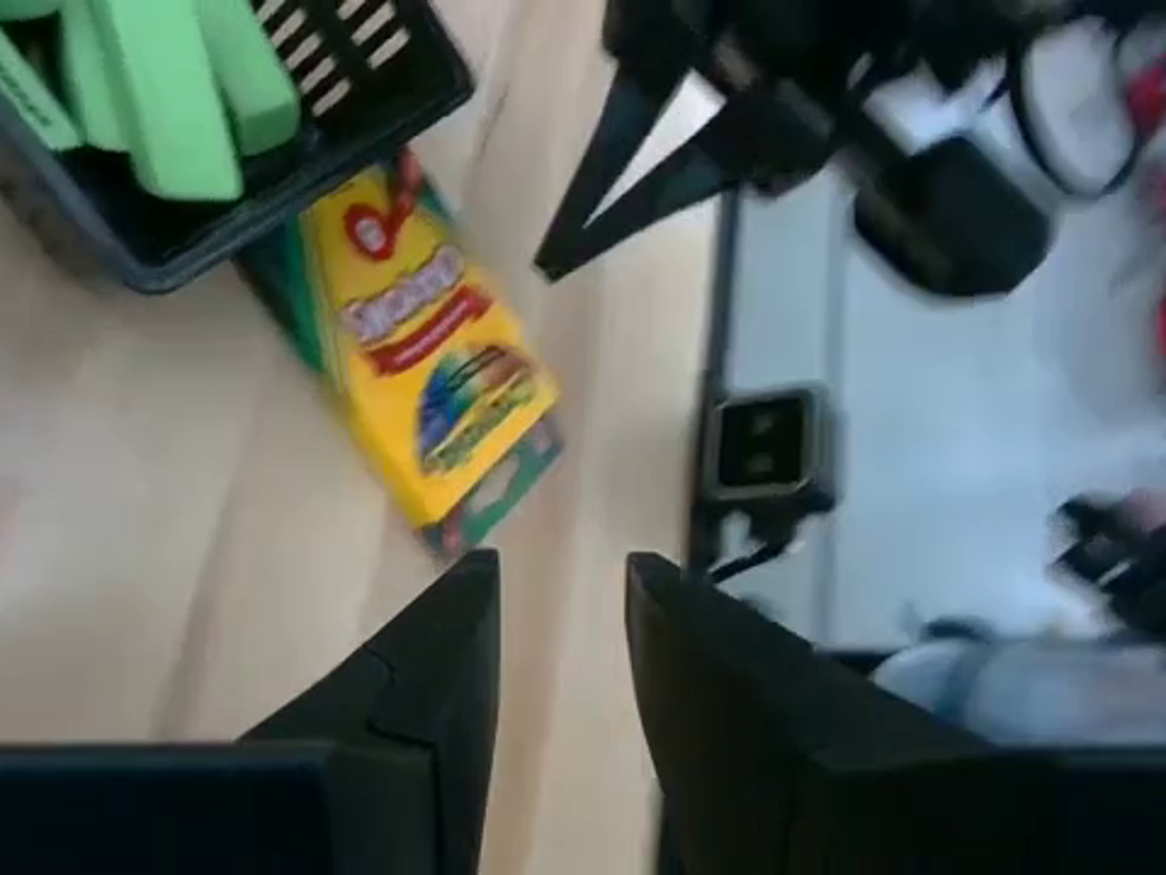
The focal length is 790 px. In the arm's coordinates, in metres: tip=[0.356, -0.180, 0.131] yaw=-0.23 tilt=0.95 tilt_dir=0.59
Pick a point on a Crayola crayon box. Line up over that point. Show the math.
Crayola crayon box: at (385, 305)
Where the gripper would land: (208, 622)
Error right in the picture ≈ 0.034 m
Error up in the picture ≈ 0.090 m
Picture right, in the arm's axes = (cos(yaw), sin(yaw)) = (cos(-0.23), sin(-0.23)) = (0.974, -0.228)
Picture up, in the arm's axes = (-sin(yaw), cos(yaw)) = (0.228, 0.974)
Move = error right × picture right + error up × picture up = 0.034 × (0.974, -0.228) + 0.090 × (0.228, 0.974) = (0.054, 0.080) m
New position = tip + move = (0.356, -0.180) + (0.054, 0.080) = (0.410, -0.100) m
Distance to move = √(0.054² + 0.080²) = 0.097 m
Lined up before the move (within 0.02 m)? 0.097 ≥ 0.02, so no
